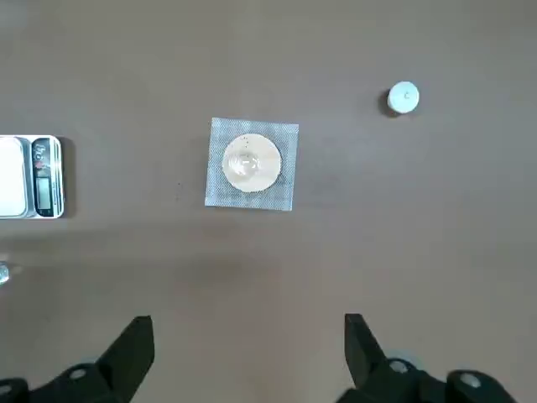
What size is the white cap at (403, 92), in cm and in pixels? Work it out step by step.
Actual size ≈ 5.2 cm
Edges: (403, 81), (403, 113)
Size in the image = 113 − 81 = 32 px
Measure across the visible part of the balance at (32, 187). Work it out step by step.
Actual size ≈ 14.8 cm
Edges: (32, 135), (32, 218)
Size in the image = 218 − 135 = 83 px
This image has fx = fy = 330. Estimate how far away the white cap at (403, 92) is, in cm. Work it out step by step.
Distance = focal length × actual size / size in the image = 330 × 5.2 / 32 = 53.6 cm
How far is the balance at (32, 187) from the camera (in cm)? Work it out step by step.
Distance = focal length × actual size / size in the image = 330 × 14.8 / 83 = 58.8 cm
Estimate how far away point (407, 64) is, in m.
0.577
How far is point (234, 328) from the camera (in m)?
0.615
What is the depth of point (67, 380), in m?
0.094
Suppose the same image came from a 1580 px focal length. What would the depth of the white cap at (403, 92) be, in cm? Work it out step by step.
Distance = focal length × actual size / size in the image = 1580 × 5.2 / 32 = 256.8 cm
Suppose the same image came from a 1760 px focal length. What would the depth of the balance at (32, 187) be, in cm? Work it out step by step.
Distance = focal length × actual size / size in the image = 1760 × 14.8 / 83 = 313.8 cm
